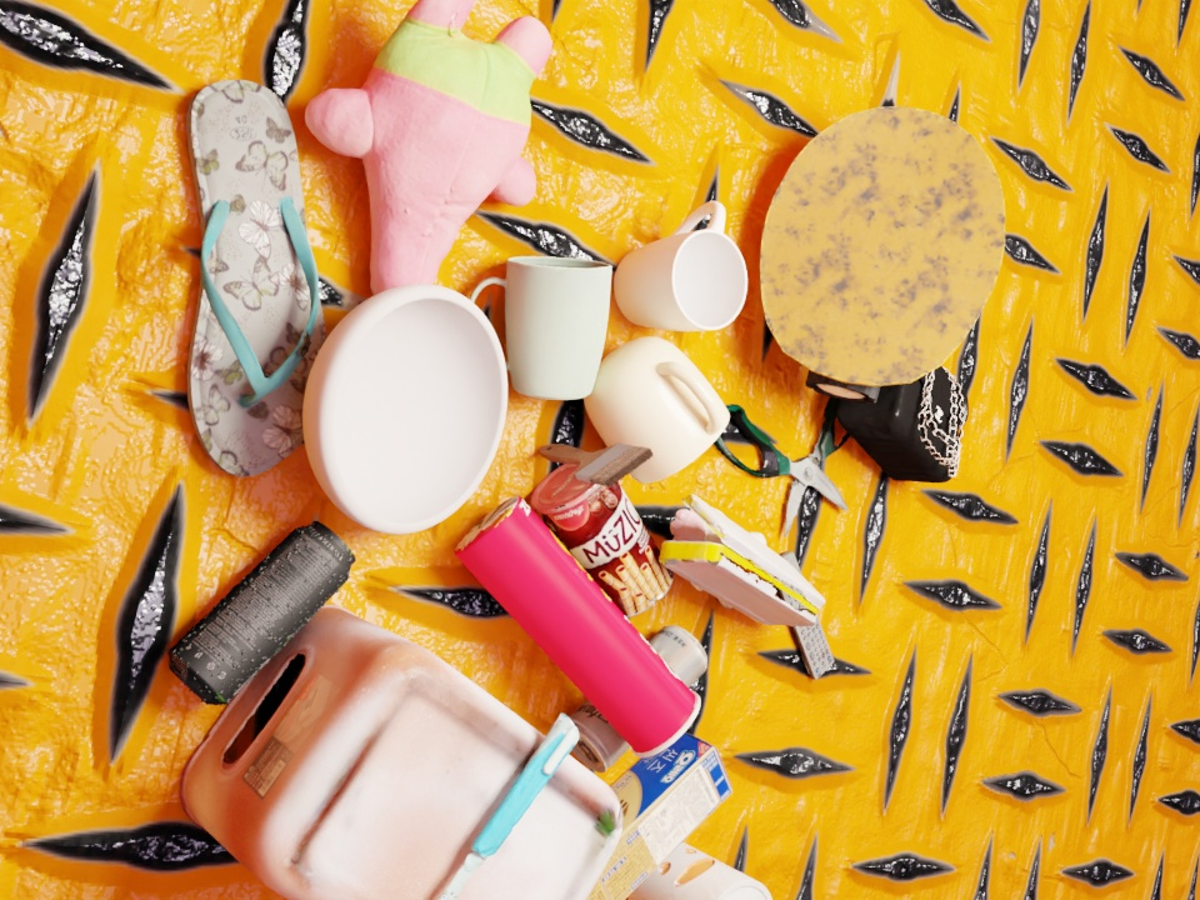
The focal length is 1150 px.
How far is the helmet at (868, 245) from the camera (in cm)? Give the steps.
Opposite edges: (881, 106), (881, 386)
Real size across the line of sight ≈ 25.9 cm
Size in pixels = 386 − 106 = 280 px
Distance = focal length × real size / size in pixels = 1150 × 25.9 / 280 = 106.4 cm
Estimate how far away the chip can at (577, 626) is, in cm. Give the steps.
Opposite edges: (483, 521), (681, 737)
Real size across the line of sight ≈ 23.0 cm
Size in pixels = √((681 − 483)² + (737 − 521)²) = 293 px
Distance = focal length × real size / size in pixels = 1150 × 23.0 / 293 = 90.3 cm
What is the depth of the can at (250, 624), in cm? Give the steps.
Opposite edges: (187, 687), (338, 536)
Real size across the line of sight ≈ 14.6 cm
Size in pixels = √((338 − 187)² + (687 − 536)²) = 214 px
Distance = focal length × real size / size in pixels = 1150 × 14.6 / 214 = 78.5 cm
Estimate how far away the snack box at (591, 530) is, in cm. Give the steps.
Opposite edges: (554, 470), (662, 598)
Real size across the line of sight ≈ 13.8 cm
Size in pixels = √((662 − 554)² + (598 − 470)²) = 167 px
Distance = focal length × real size / size in pixels = 1150 × 13.8 / 167 = 95.0 cm
